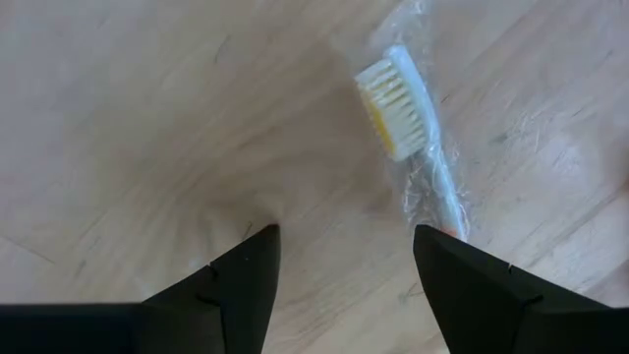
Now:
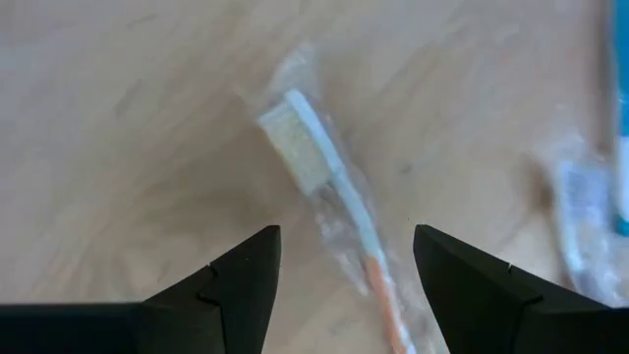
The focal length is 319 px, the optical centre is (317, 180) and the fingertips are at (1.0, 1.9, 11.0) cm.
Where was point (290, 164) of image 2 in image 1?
[382, 128]
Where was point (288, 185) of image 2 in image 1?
[377, 151]
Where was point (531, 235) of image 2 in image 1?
[611, 218]
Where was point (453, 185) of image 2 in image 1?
[544, 157]
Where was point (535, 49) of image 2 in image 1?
out of view
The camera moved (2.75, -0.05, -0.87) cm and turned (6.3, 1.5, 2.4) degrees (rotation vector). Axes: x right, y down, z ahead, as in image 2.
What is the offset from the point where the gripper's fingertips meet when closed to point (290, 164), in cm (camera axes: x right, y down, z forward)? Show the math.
Same point in image 1: (382, 128)
Lens distortion: small
With the camera's turn undone = (382, 128) rotated by (-6.3, -1.5, -2.4) degrees = (371, 161)
Shift in x = 371 - 290 = 81 px
Pixels from centre = 371 - 317 = 54 px
Depth = (focal length * move right - pixels from centre * move ahead) / shift = (319 * 2.75 - 54 * (-0.87)) / 81 = (877.25 - (-46.98)) / 81 = 924.23 / 81 = 11.4 cm
Right of the camera = (x - centre x) * depth / focal length = (290 - 317) * 11.4 / 319 = -1.0 cm
Down from the camera = (y - centre y) * depth / focal length = (164 - 180) * 11.4 / 319 = -0.6 cm
Offset = (right, down, depth) - fingertips = (-1.0, -0.6, 11.4) - (1.0, 1.9, 11.0) = (-2.0, -2.5, 0.4) cm
Between the fingers? no
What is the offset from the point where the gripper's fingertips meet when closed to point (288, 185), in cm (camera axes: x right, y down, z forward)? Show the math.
Same point in image 1: (377, 151)
Lens distortion: small
With the camera's turn undone = (377, 151) rotated by (-6.3, -1.5, -2.4) degrees = (368, 184)
Shift in x = 368 - 288 = 80 px
Pixels from centre = 368 - 317 = 51 px
Depth = (focal length * move right - pixels from centre * move ahead) / shift = (319 * 2.75 - 51 * (-0.87)) / 80 = (877.25 - (-44.37)) / 80 = 921.62 / 80 = 11.5 cm
Right of the camera = (x - centre x) * depth / focal length = (288 - 317) * 11.5 / 319 = -1.0 cm
Down from the camera = (y - centre y) * depth / focal length = (185 - 180) * 11.5 / 319 = 0.2 cm
Offset = (right, down, depth) - fingertips = (-1.0, 0.2, 11.5) - (1.0, 1.9, 11.0) = (-2.0, -1.7, 0.5) cm
Between the fingers? maybe
